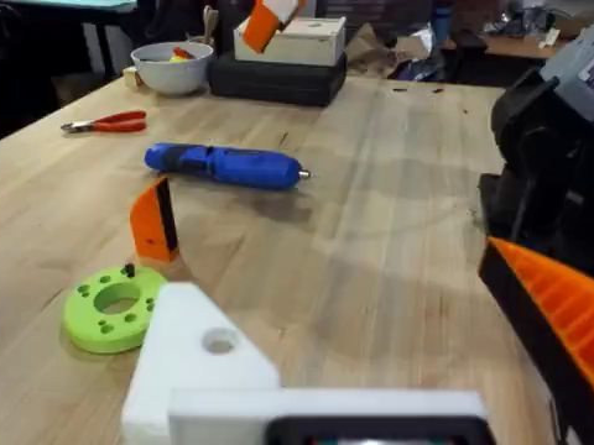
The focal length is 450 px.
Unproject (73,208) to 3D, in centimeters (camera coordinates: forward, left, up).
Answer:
(52.0, 26.4, 1.7)

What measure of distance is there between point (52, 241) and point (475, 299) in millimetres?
424

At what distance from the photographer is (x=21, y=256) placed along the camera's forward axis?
1.456ft

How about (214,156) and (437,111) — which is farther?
(437,111)

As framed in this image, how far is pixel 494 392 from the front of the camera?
0.331 metres

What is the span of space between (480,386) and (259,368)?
258mm

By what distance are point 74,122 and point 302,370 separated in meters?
0.614

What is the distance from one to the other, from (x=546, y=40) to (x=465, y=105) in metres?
1.250

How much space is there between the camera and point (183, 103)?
817 millimetres

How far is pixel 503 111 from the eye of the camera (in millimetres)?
423

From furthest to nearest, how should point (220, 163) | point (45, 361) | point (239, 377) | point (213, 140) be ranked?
point (213, 140) → point (220, 163) → point (45, 361) → point (239, 377)

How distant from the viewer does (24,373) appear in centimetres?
32.9

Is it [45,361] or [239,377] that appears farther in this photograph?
[45,361]

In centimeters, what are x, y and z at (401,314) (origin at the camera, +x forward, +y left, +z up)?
(39.1, -8.9, -7.9)

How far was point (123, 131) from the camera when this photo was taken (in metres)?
0.707

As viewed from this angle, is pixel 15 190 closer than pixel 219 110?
Yes

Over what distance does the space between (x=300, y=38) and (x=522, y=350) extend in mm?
606

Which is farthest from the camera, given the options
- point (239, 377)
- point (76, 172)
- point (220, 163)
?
point (76, 172)

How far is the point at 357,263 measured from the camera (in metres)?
0.445

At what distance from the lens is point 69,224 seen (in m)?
0.493

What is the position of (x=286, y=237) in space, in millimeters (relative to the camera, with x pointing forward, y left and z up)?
(478, 11, -16)

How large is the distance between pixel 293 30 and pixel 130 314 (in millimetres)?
609

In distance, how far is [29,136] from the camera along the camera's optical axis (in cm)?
68.8
